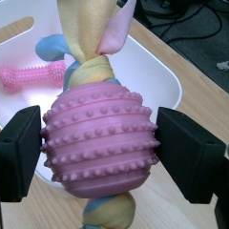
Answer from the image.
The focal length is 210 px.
Which one is more distant from the lens: the pink studded ball toy at <99, 138> or the point at <158, 74>?
point at <158, 74>
I want to know how far the point at <1, 165> is from the camera. In inches, please.
2.6
The point at <206, 73> is how far from the camera? In inches, please.
53.1
I need to know: is the point at <74, 153> nearer the camera than the point at <174, 34> is? (yes/no)
Yes.
How distant is the point at <74, 153> from the pink studded ball toy at <99, 138>? In inches, please.
0.4
Which one is closer up, the point at <171, 147> or the point at <34, 207>?
point at <171, 147>
In three-dimensional space, how far apart are the point at <174, 34> and the point at <1, 165>? In inches, please.
62.1
